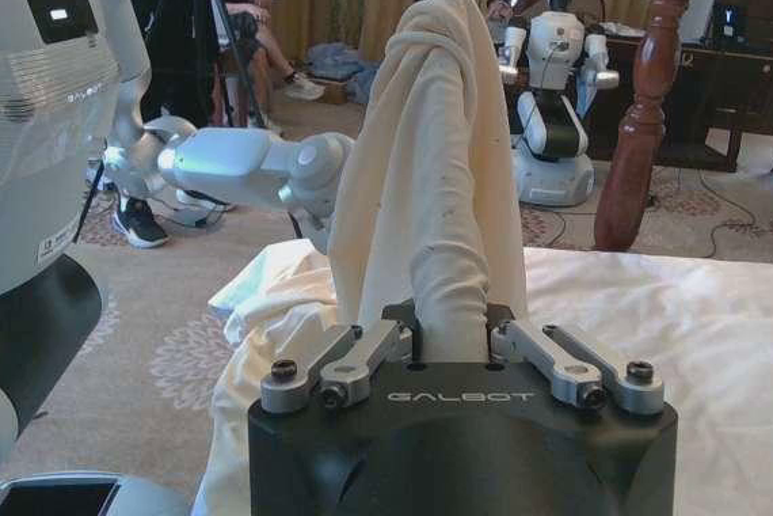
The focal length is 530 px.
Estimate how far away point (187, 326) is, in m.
1.602
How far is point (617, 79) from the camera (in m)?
2.637
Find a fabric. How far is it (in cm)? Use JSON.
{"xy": [750, 342], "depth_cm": 77.8}
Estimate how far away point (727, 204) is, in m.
3.120
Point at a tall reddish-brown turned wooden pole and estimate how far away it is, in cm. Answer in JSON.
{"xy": [620, 209], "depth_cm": 111.1}
